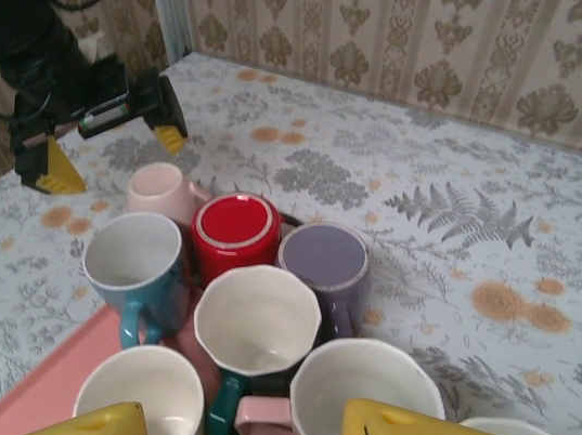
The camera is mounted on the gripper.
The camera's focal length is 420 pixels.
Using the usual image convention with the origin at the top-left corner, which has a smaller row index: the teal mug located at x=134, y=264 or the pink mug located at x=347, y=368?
the teal mug
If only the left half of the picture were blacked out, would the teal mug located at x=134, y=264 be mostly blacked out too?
yes
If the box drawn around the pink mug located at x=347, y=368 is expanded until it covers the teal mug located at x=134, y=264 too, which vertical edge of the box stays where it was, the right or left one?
right
